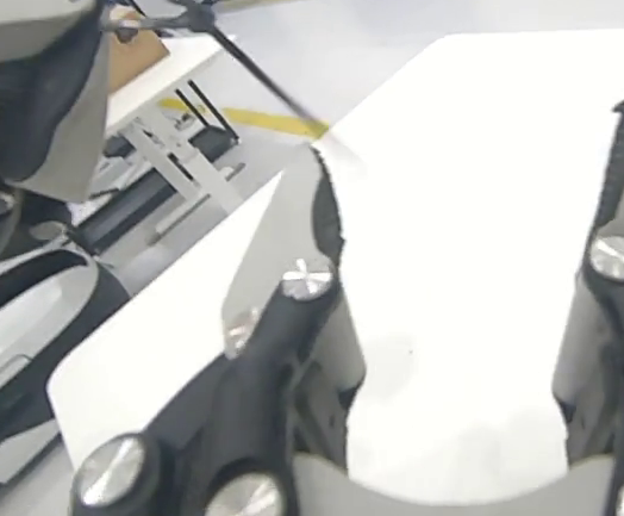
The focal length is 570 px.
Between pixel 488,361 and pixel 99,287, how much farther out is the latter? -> The gap is 1.48 m.
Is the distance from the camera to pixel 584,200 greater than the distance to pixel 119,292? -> No.
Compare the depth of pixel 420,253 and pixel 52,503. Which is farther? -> My answer is pixel 52,503.
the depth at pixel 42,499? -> About 1.78 m.
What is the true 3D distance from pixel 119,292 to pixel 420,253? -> They're about 1.58 m apart.
